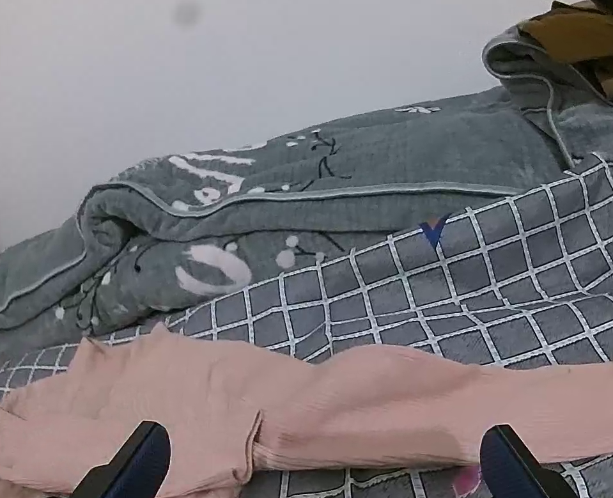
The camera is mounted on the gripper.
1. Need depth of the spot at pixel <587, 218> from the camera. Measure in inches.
12.9 inches
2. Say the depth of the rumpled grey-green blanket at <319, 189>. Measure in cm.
45.9 centimetres
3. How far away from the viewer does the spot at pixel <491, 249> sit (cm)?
35.3 centimetres
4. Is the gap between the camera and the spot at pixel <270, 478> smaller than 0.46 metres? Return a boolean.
true
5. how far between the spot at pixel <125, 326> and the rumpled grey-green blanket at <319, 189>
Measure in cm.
31.9 centimetres
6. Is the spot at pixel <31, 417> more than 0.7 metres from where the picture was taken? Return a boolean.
false
